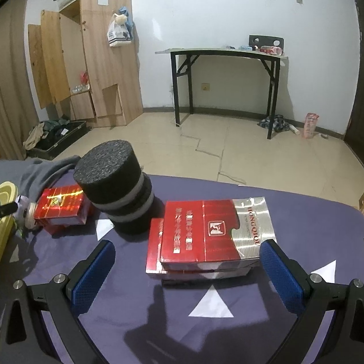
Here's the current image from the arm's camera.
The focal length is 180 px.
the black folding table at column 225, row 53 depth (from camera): 128 centimeters.
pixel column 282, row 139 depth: 158 centimeters.
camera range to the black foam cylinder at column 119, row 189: 16 centimeters.
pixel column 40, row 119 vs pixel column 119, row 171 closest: Pixel column 119, row 171.
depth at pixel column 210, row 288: 16 centimeters.
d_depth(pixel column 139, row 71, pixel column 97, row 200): 163 centimeters.
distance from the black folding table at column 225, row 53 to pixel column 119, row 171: 167 centimeters.
